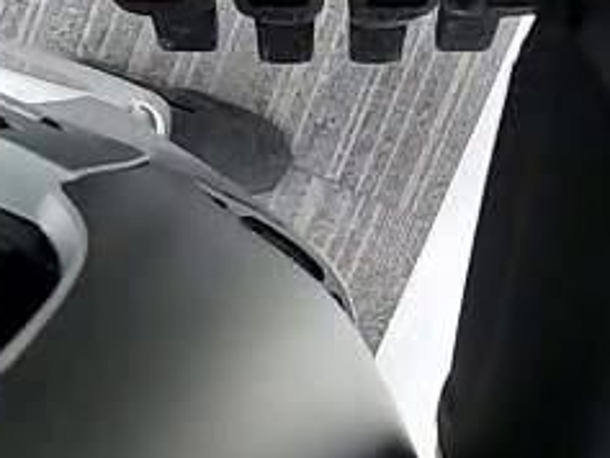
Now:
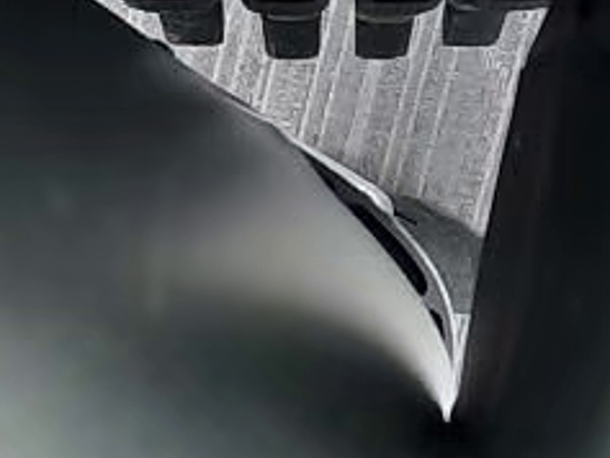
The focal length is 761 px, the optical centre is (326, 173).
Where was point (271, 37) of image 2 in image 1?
on the gripper
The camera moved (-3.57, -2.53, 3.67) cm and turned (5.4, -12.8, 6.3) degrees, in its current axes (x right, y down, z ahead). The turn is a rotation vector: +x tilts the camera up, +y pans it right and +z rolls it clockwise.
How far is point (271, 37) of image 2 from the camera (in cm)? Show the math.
Same point in image 1: it moves with the camera, so can't triangulate
Estimated depth: about 14.9 cm
